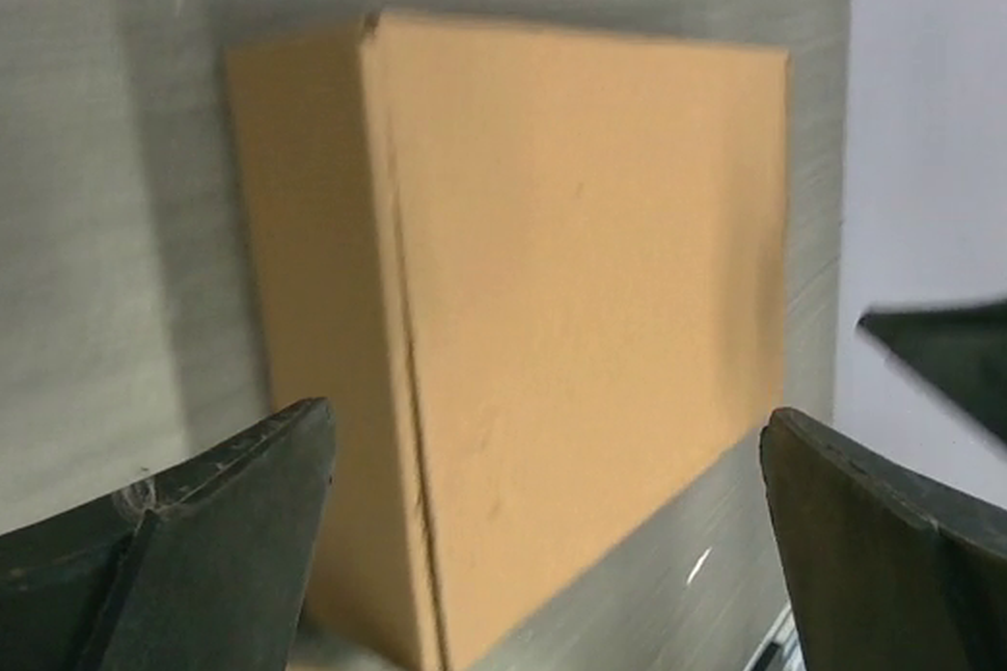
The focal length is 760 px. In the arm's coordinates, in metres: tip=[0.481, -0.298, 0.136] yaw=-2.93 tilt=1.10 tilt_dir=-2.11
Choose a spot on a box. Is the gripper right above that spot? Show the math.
Box: at (516, 222)
Spot straight below the gripper: (221, 338)
Gap right in the picture ~ 0.055 m
Gap up in the picture ~ 0.034 m
Picture right, in the arm's axes = (cos(yaw), sin(yaw)) = (cos(-2.93), sin(-2.93)) = (-0.978, -0.210)
Picture up, in the arm's axes = (-sin(yaw), cos(yaw)) = (0.210, -0.978)
Move = gap right * picture right + gap up * picture up = 0.055 * (-0.978, -0.210) + 0.034 * (0.210, -0.978) = (-0.047, -0.045) m
Goal = tip + move = (0.481, -0.298) + (-0.047, -0.045) = (0.434, -0.343) m
Distance to move = sqrt((-0.047)**2 + (-0.045)**2) = 0.065 m
Lined up (within 0.02 m)? 0.065 >= 0.02, so no
